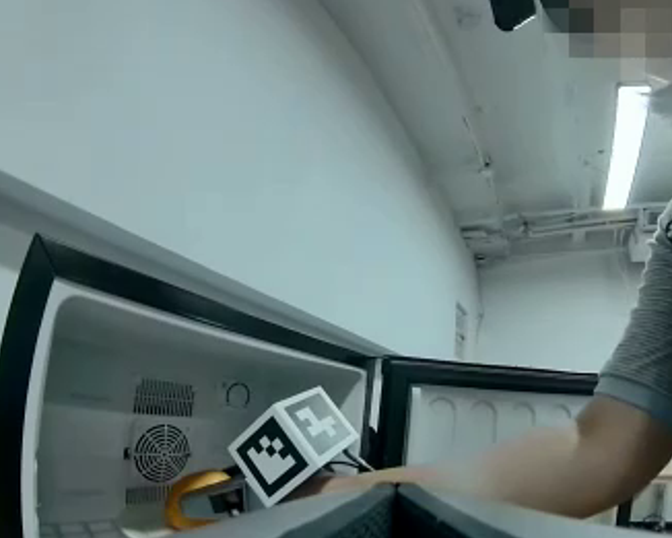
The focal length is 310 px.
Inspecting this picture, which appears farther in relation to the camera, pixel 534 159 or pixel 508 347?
pixel 508 347

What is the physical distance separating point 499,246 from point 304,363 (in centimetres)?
360.0

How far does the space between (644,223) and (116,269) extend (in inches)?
141.27

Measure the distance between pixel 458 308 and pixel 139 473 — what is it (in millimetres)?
2960

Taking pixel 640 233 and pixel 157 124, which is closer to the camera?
pixel 157 124

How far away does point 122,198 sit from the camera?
0.777 m

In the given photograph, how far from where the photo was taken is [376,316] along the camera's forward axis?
1.653 meters

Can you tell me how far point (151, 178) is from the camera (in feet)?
2.779

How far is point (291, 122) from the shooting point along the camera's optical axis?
131.5 cm

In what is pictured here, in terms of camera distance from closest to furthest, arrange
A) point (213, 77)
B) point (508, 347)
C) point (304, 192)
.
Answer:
point (213, 77)
point (304, 192)
point (508, 347)

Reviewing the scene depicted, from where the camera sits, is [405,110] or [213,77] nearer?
[213,77]

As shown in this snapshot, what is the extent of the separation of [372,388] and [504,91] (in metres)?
2.461

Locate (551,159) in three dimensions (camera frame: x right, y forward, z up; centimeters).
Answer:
(185.5, 237.1, 105.9)

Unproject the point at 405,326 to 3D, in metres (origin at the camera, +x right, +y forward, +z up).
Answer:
(0.436, 1.915, -0.363)

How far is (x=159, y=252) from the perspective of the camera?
2.881 feet

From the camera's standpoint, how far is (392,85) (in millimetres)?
2026

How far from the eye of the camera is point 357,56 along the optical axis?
184.7cm

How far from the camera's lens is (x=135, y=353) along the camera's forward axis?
38.2 cm

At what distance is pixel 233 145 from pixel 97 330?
0.956 metres

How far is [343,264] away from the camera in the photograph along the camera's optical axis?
1483 mm

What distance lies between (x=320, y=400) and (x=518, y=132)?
2784mm

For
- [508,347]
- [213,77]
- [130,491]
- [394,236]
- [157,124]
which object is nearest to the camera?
[130,491]

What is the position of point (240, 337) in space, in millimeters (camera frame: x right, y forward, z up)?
(-91, 288, -62)
